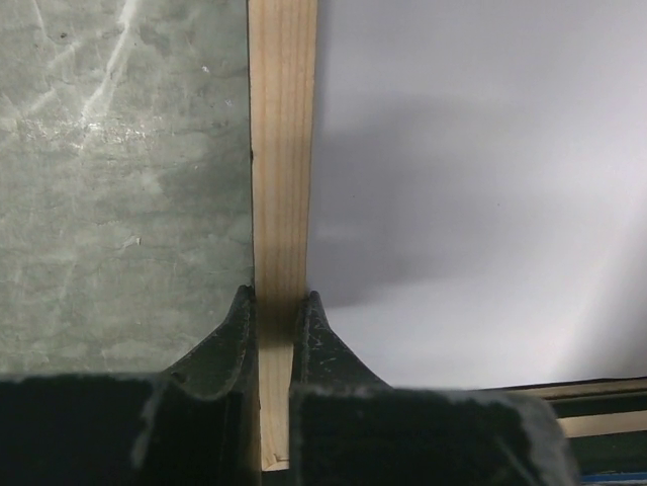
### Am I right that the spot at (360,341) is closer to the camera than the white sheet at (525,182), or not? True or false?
False.

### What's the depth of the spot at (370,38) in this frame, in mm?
115 mm.

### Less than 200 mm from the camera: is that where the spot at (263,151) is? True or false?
True.

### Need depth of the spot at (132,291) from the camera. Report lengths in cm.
15.2 cm.

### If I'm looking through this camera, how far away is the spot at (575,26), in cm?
12.3 cm.

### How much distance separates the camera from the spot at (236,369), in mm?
80 mm.

